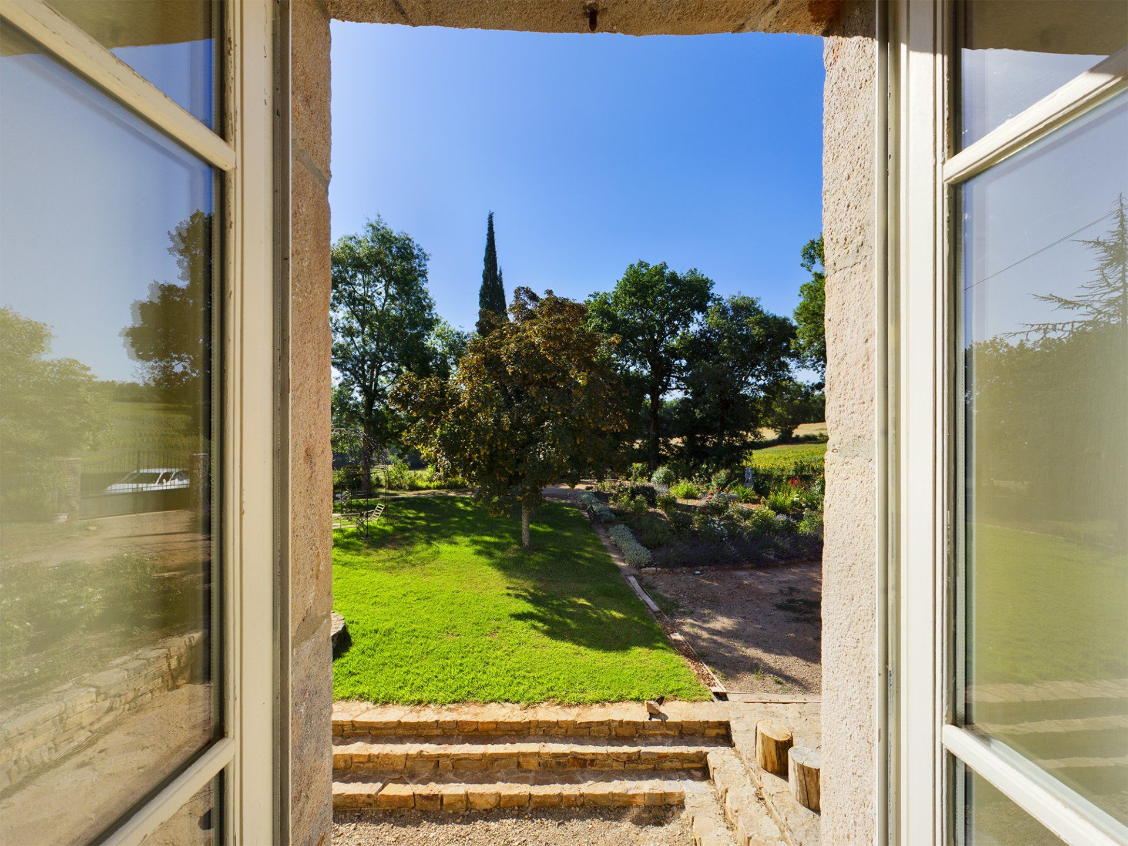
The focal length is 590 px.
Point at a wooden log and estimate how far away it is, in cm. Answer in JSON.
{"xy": [805, 776], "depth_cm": 473.0}
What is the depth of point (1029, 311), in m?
2.35
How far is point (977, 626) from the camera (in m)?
2.42
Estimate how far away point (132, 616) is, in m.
2.28
